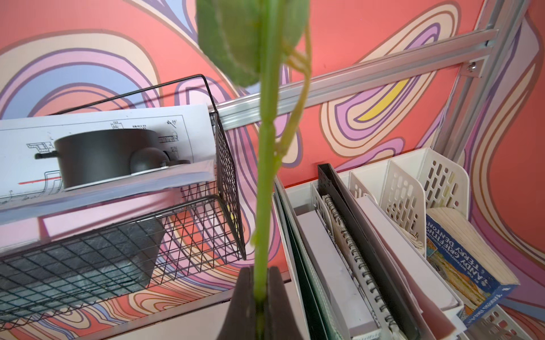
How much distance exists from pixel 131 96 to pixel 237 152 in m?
0.171

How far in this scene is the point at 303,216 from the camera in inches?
13.79

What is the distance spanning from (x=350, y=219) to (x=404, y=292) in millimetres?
93

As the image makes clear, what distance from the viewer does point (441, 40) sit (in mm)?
289

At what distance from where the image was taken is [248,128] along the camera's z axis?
32.3 centimetres

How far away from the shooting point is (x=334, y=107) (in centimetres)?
32.8

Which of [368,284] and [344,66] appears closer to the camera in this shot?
[368,284]

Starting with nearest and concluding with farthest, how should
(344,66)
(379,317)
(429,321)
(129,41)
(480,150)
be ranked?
(429,321), (379,317), (129,41), (344,66), (480,150)

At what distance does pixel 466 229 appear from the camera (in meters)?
0.320

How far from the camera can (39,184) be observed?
9.48 inches

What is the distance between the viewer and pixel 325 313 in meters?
0.178

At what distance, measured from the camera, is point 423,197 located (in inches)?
12.73

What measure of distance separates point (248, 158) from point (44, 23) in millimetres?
294

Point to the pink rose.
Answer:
(267, 164)

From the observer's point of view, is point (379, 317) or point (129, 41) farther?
point (129, 41)

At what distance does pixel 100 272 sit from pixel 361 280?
27.1 centimetres

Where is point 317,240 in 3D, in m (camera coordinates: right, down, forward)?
(0.087, 0.106, 0.306)

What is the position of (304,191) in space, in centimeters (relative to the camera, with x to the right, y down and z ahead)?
(8.2, 4.1, 38.1)
